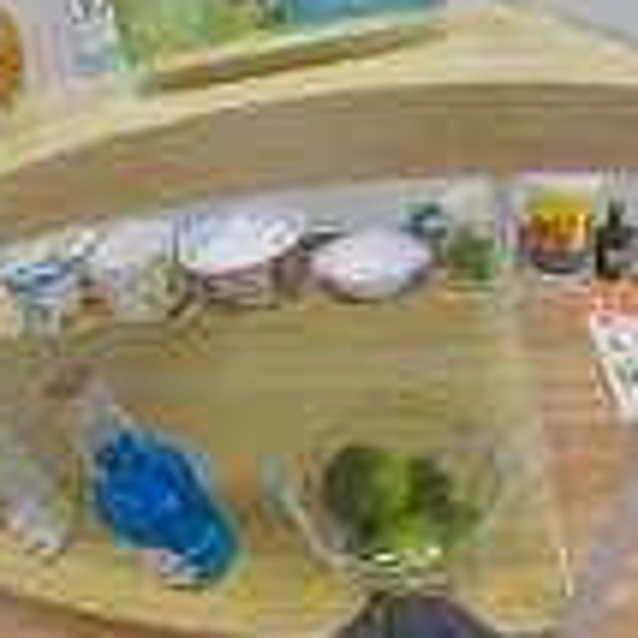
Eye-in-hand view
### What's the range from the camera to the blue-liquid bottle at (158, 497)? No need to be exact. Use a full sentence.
The distance from the camera to the blue-liquid bottle at (158, 497) is 155 millimetres.

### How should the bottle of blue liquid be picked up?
Grip it around the body and keep it upright.

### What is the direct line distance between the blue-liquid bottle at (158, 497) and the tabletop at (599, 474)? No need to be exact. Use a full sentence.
The Euclidean distance from the blue-liquid bottle at (158, 497) to the tabletop at (599, 474) measures 340 millimetres.

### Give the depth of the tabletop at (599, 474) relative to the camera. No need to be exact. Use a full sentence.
Judging by eye, the tabletop at (599, 474) is 352 millimetres from the camera.

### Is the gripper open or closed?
It isn't clear from this view whether the gripper is open or closed.

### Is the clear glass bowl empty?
No, it has green fruit in it.

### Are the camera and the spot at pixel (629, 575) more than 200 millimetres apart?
yes

